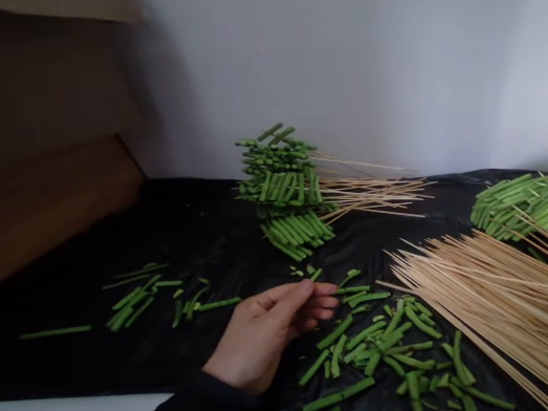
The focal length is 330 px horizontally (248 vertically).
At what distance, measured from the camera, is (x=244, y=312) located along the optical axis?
300 mm

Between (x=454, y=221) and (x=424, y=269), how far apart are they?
0.442 feet

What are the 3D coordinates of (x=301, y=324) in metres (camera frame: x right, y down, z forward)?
(0.027, 0.152, 0.324)

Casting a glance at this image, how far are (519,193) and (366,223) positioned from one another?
0.758ft

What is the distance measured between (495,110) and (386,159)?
0.221 meters

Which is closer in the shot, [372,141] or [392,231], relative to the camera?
[392,231]

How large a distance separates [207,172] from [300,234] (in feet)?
0.971

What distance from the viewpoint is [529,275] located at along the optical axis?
0.313 m

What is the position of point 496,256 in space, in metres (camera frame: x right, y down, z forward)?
(0.281, 0.089, 0.361)

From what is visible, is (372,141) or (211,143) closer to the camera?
(372,141)

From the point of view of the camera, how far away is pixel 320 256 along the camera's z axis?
1.493 ft

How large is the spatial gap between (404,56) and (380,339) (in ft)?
1.668

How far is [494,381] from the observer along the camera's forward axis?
0.790 ft

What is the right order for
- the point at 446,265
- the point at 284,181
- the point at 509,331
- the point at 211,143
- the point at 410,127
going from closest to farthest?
the point at 509,331 → the point at 446,265 → the point at 284,181 → the point at 410,127 → the point at 211,143

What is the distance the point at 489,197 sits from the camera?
38.8 cm

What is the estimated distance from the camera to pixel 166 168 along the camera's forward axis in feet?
2.337

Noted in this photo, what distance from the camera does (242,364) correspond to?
0.835 feet

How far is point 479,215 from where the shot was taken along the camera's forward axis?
0.414 m

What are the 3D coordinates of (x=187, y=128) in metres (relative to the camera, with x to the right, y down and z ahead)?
(-0.136, -0.172, 0.627)

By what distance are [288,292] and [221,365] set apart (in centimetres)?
8.4

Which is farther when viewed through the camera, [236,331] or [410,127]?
[410,127]

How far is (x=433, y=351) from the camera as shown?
28.1 centimetres

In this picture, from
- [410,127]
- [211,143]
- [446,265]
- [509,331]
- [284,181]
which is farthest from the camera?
[211,143]
